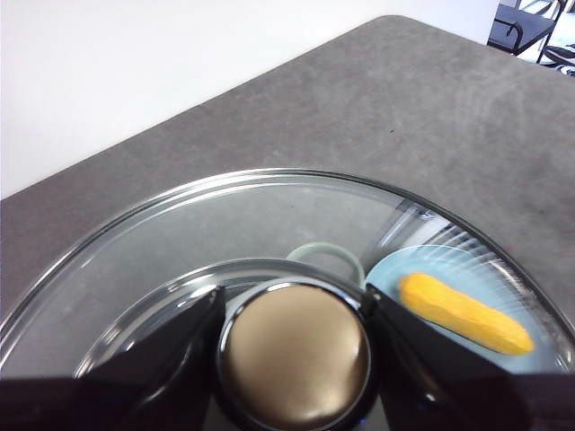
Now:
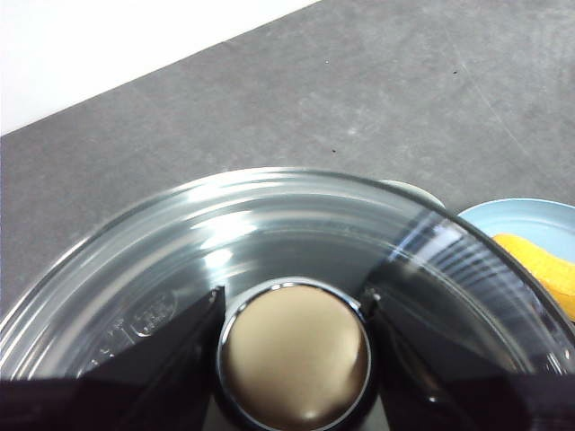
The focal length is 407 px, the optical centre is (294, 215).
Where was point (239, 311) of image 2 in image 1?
moved
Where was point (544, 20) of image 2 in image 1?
[468, 81]
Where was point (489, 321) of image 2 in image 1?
hidden
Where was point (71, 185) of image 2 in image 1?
[73, 239]
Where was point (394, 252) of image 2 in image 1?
hidden
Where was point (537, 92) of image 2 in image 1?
[457, 147]
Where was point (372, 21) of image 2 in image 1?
[325, 85]
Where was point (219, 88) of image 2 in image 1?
[196, 148]
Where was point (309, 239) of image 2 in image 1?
hidden
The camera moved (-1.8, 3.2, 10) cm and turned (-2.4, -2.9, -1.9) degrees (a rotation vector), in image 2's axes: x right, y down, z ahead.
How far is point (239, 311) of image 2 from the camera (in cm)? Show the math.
In image 1: it moved, so can't triangulate
Depth ≈ 10.4 cm
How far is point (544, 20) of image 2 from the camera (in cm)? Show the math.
In image 1: (468, 81)
Lens distortion: small
Corrected for the turn = (468, 81) rotated by (2.4, 2.9, 1.9) degrees = (501, 65)
Shift in y = 65 − 20 = 45 px
Pixels from centre = 65 − 215 = -150 px
Depth = (focal length × move down − pixels from centre × move ahead) / shift = (407 × 3.2 − (-150) × 10) / 45 = (1302.4 − (-1500)) / 45 = 2802.4 / 45 = 62.3 cm
